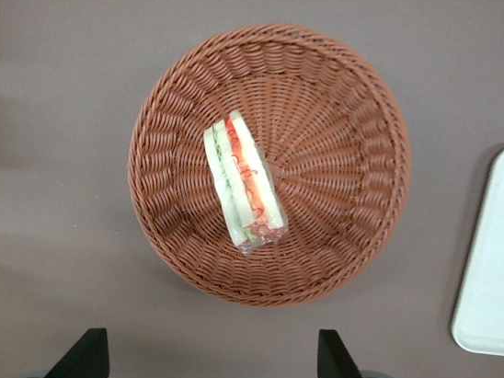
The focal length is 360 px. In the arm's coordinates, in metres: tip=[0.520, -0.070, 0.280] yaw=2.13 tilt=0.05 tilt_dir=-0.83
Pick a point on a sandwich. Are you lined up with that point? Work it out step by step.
Sandwich: pixel (244, 179)
Spot straight below the gripper: (235, 250)
Gap right in the picture ≈ 0.007 m
Gap up in the picture ≈ 0.059 m
Picture right, in the arm's axes = (cos(yaw), sin(yaw)) = (cos(2.13), sin(2.13)) = (-0.531, 0.848)
Picture up, in the arm's axes = (-sin(yaw), cos(yaw)) = (-0.848, -0.531)
Move = gap right × picture right + gap up × picture up = 0.007 × (-0.531, 0.848) + 0.059 × (-0.848, -0.531) = (-0.054, -0.025) m
Goal = tip + move = (0.520, -0.070) + (-0.054, -0.025) = (0.466, -0.095) m
Distance to move = √((-0.054)² + (-0.025)²) = 0.060 m
Lined up (within 0.02 m)? 0.060 ≥ 0.02, so no
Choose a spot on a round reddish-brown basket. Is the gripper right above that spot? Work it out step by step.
Round reddish-brown basket: pixel (350, 178)
Spot straight below the gripper: (235, 250)
Gap right in the picture ≈ 0.126 m
Gap up in the picture ≈ 0.054 m
Picture right, in the arm's axes = (cos(yaw), sin(yaw)) = (cos(2.13), sin(2.13)) = (-0.531, 0.848)
Picture up, in the arm's axes = (-sin(yaw), cos(yaw)) = (-0.848, -0.531)
Move = gap right × picture right + gap up × picture up = 0.126 × (-0.531, 0.848) + 0.054 × (-0.848, -0.531) = (-0.113, 0.078) m
Goal = tip + move = (0.520, -0.070) + (-0.113, 0.078) = (0.407, 0.008) m
Distance to move = √((-0.113)² + 0.078²) = 0.137 m
Lined up (within 0.02 m)? 0.137 ≥ 0.02, so no
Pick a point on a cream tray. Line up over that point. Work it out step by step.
Cream tray: pixel (500, 252)
Spot straight below the gripper: (235, 250)
Gap right in the picture ≈ 0.317 m
Gap up in the picture ≈ -0.037 m
Picture right, in the arm's axes = (cos(yaw), sin(yaw)) = (cos(2.13), sin(2.13)) = (-0.531, 0.848)
Picture up, in the arm's axes = (-sin(yaw), cos(yaw)) = (-0.848, -0.531)
Move = gap right × picture right + gap up × picture up = 0.317 × (-0.531, 0.848) + (-0.037) × (-0.848, -0.531) = (-0.137, 0.288) m
Goal = tip + move = (0.520, -0.070) + (-0.137, 0.288) = (0.383, 0.218) m
Distance to move = √((-0.137)² + 0.288²) = 0.319 m
Lined up to begin with (within 0.02 m)? 0.319 ≥ 0.02, so no
